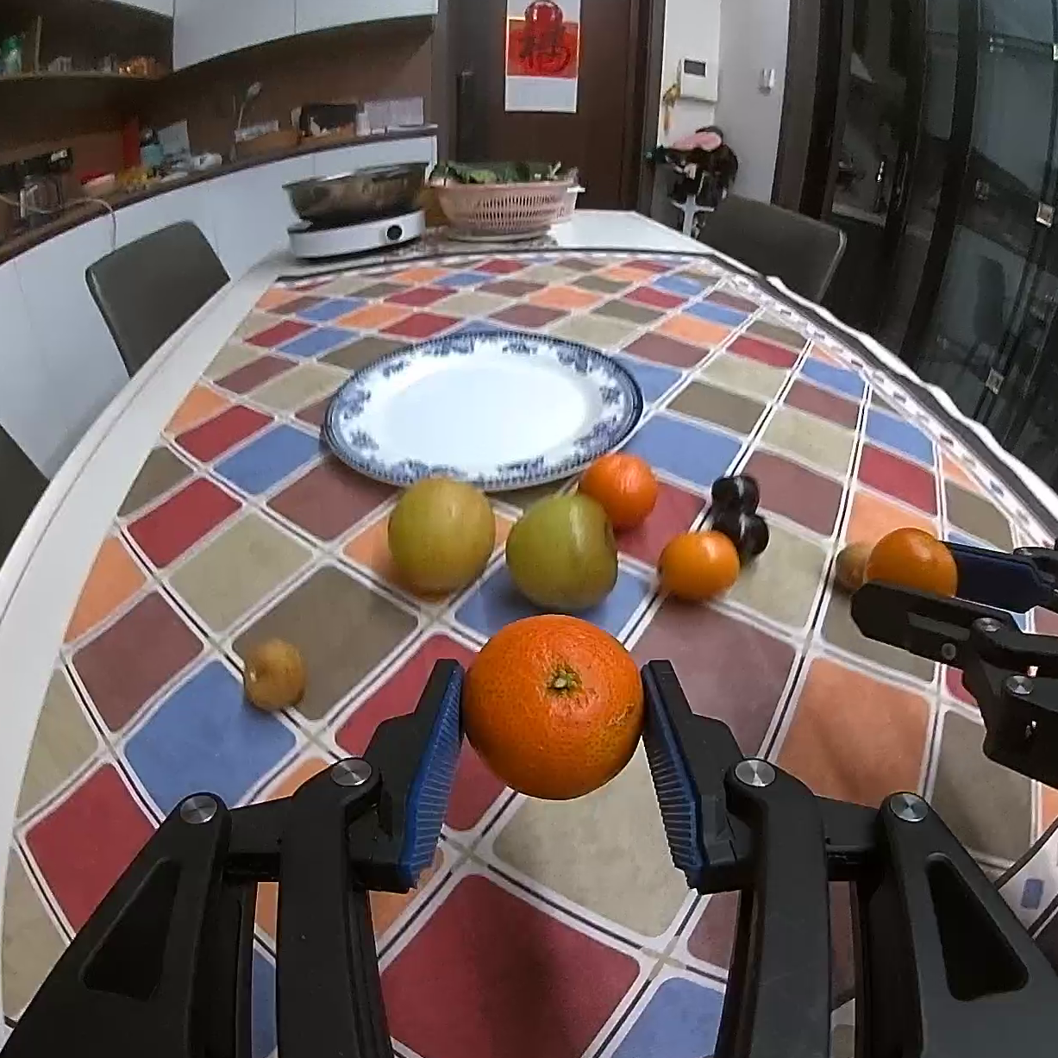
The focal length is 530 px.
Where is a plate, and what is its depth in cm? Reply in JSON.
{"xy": [493, 406], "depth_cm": 36.1}
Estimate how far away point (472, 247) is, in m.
0.759
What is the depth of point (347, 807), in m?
0.068
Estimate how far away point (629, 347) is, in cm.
45.1
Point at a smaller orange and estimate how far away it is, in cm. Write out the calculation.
Pixel: (617, 480)
Edges: (596, 458), (648, 514)
Span in pixels = √((648 − 596)² + (514 − 458)²) = 76 px
Real span ≈ 3.8 cm
Distance = focal length × real span ÷ span in pixels = 530 × 3.8 ÷ 76 = 26.5 cm
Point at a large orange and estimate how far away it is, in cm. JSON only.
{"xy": [550, 694], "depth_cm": 9.7}
